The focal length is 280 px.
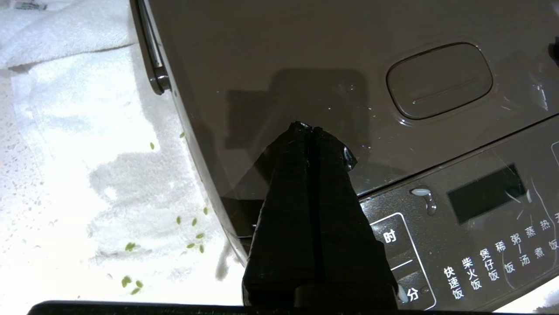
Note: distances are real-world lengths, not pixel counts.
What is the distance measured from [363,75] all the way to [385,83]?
0.013m

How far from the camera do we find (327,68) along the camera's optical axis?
0.543ft

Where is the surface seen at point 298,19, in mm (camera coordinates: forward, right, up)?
(166, 11, 83)

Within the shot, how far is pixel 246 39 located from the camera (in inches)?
6.42

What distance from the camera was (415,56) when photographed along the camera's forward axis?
0.170 metres

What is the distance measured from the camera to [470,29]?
17.5 centimetres

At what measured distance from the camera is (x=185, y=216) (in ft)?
0.903

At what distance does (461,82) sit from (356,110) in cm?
6.9

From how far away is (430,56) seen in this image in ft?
0.561

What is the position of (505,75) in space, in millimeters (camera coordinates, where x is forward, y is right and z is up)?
(172, 137, 53)

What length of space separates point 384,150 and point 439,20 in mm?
92

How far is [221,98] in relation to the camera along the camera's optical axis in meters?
0.157

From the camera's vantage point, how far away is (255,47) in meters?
0.164

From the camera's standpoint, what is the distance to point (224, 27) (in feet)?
0.529

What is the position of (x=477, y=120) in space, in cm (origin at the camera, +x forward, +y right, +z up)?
(16.6, 11.5, 2.5)

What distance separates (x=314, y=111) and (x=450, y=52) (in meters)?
0.093

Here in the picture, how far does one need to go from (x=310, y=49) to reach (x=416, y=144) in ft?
0.266

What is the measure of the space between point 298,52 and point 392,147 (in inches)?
3.00
